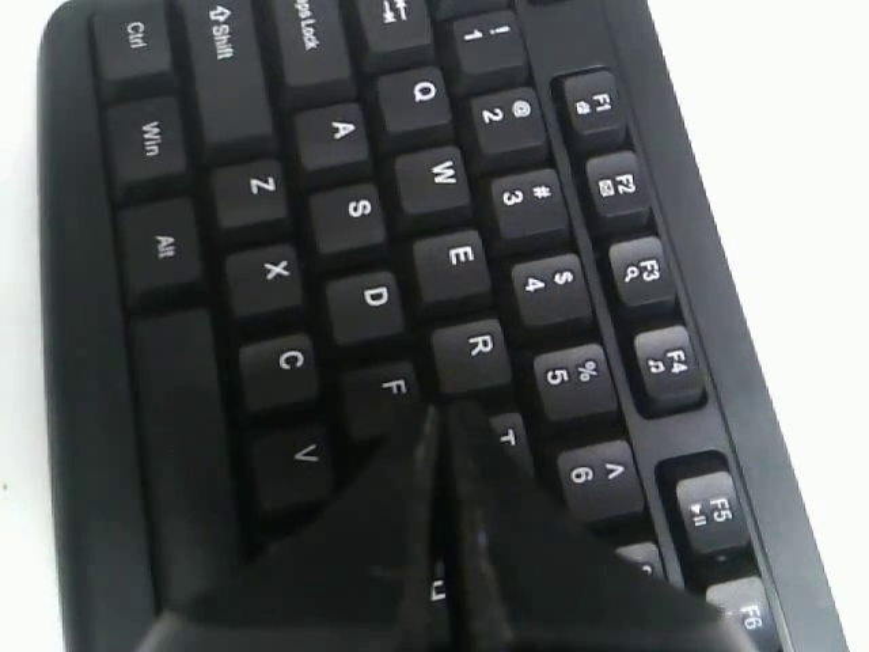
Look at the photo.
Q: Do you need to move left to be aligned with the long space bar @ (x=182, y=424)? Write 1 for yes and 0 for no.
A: 1
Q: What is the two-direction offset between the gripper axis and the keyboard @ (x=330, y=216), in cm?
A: Left by 2.3 centimetres / up by 4.1 centimetres.
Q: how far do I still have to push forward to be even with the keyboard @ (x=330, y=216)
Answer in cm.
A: ~3.6 centimetres.
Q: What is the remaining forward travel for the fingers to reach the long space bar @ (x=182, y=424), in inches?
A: ~0.6 inches.
